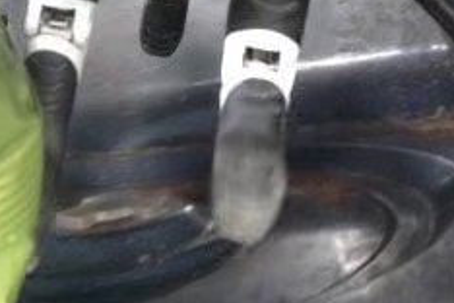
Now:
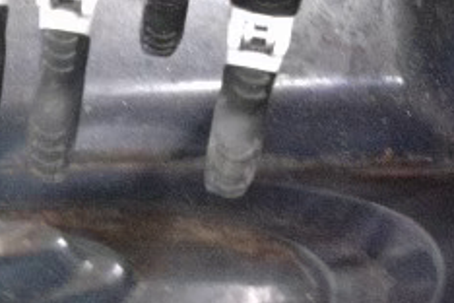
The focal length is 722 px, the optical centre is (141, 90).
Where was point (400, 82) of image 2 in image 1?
[445, 48]
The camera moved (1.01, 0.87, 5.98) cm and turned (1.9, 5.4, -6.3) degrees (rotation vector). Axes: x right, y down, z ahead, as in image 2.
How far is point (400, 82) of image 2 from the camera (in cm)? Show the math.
In image 1: (445, 48)
Lens distortion: too large to triangulate
Depth by eye ≈ 28.9 cm
